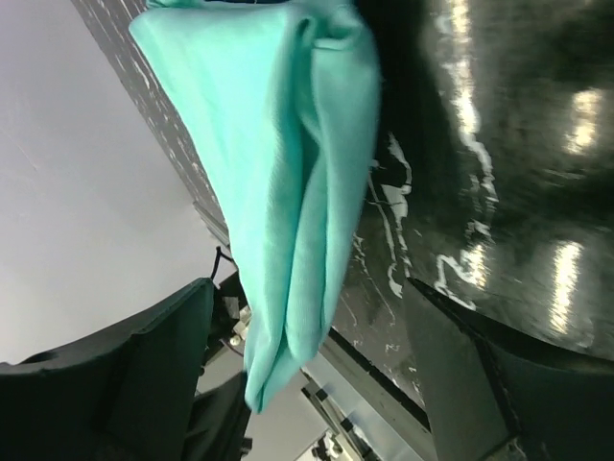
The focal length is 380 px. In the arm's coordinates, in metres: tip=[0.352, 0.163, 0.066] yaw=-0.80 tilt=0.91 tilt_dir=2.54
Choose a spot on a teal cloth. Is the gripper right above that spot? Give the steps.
Teal cloth: at (240, 74)
Where the gripper would land: (348, 252)
Offset right in the image ≈ -0.092 m
Offset up in the image ≈ 0.027 m
Image right, in the arm's axes = (cos(yaw), sin(yaw)) = (cos(-0.80), sin(-0.80)) = (0.697, -0.717)
Image up, in the arm's axes = (-sin(yaw), cos(yaw)) = (0.717, 0.697)
Move = offset right · image right + offset up · image up = -0.092 · (0.697, -0.717) + 0.027 · (0.717, 0.697) = (-0.045, 0.085) m
Goal = tip + move = (0.352, 0.163) + (-0.045, 0.085) = (0.307, 0.248) m
Length of the move = √((-0.045)² + 0.085²) = 0.096 m
Lined up (within 0.02 m)? 0.096 ≥ 0.02, so no
